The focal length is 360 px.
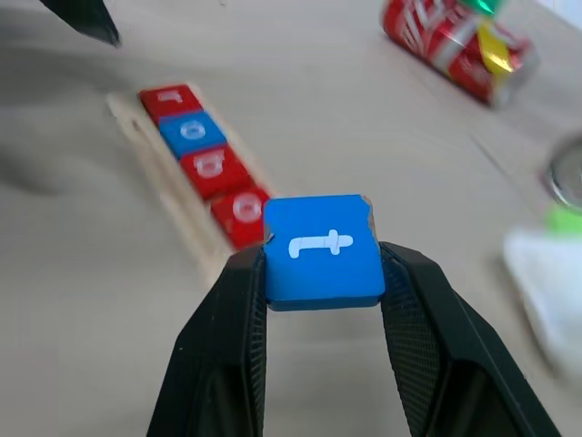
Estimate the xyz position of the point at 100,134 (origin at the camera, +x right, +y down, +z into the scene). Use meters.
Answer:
(-0.107, -0.048, 0.206)

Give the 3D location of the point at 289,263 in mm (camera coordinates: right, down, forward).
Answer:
(1, 12, 92)

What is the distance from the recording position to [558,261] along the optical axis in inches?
6.14

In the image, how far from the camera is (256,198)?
190 millimetres

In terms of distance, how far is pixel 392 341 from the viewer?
0.282 ft

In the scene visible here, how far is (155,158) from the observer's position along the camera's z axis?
201 mm

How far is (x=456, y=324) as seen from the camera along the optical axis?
0.064 meters

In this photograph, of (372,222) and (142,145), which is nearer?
(372,222)

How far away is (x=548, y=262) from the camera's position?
15.8 centimetres

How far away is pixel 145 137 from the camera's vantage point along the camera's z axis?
21.0cm

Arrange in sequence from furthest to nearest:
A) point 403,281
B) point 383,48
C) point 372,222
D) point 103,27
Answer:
1. point 383,48
2. point 103,27
3. point 372,222
4. point 403,281

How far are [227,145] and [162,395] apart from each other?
0.166 m

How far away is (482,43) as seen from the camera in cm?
29.6

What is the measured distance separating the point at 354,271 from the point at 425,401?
0.108 feet

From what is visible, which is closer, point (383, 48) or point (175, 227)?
point (175, 227)

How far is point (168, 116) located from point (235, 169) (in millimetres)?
58

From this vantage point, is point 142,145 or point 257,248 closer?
point 257,248

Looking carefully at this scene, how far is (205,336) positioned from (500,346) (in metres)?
0.052

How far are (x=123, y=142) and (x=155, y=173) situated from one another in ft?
0.103

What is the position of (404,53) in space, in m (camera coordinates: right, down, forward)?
(0.115, -0.161, 0.348)

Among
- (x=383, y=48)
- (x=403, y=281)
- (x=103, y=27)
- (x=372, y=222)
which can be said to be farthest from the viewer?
(x=383, y=48)

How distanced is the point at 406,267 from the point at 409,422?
32mm

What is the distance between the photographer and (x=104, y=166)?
19.1 centimetres
